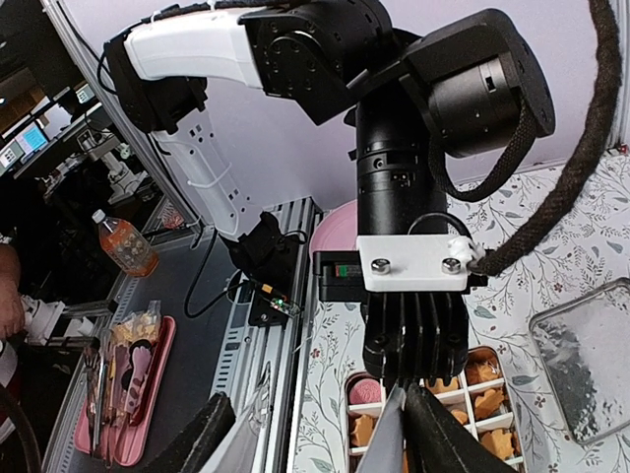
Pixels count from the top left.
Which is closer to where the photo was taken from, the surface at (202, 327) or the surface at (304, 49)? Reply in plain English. Looks like the surface at (304, 49).
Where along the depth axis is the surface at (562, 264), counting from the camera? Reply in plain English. The surface at (562, 264) sits about 402 mm away.
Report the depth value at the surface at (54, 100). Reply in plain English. It's roughly 636 mm from the lens.
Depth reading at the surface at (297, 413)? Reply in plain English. Maybe 408 mm.
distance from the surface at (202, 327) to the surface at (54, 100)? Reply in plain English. It comes to 701 mm.
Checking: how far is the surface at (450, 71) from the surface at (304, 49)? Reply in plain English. Close to 75 mm.
